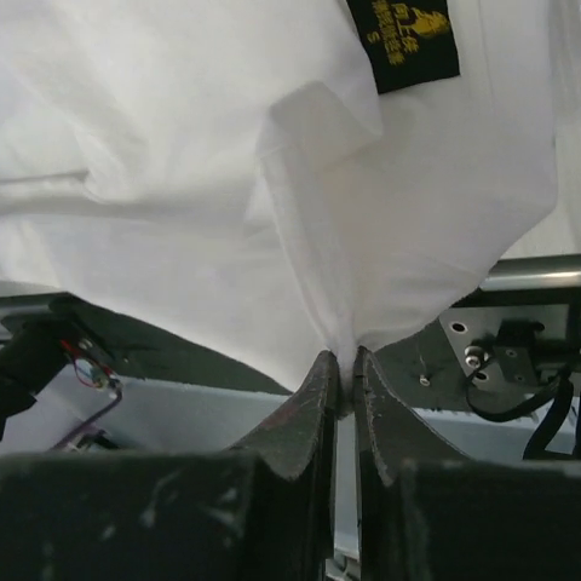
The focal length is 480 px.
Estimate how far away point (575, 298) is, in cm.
21.2
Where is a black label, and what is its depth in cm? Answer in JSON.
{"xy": [402, 44], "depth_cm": 16.2}
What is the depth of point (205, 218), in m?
0.273
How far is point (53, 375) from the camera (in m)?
0.537
